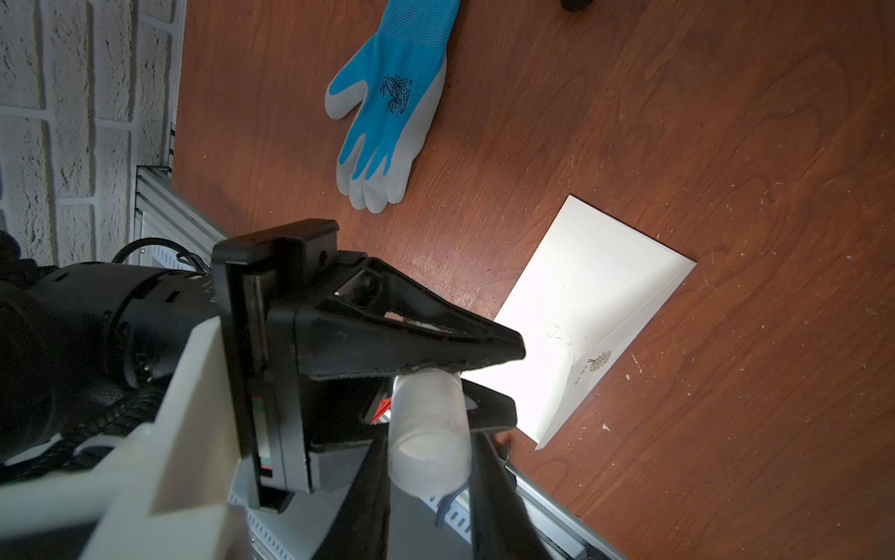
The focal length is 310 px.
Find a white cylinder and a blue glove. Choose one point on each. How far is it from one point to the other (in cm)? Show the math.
White cylinder: at (430, 450), depth ≈ 8.3 cm
Blue glove: at (393, 76), depth ≈ 30.8 cm
Gap across the image ≈ 22.6 cm
Depth gap = 30.8 − 8.3 = 22.5 cm
Total distance = √(gap across the image² + depth gap²) = √(22.6² + 22.5²) = 31.9 cm
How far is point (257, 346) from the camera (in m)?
0.11
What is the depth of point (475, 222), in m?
0.32
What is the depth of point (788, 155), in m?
0.22
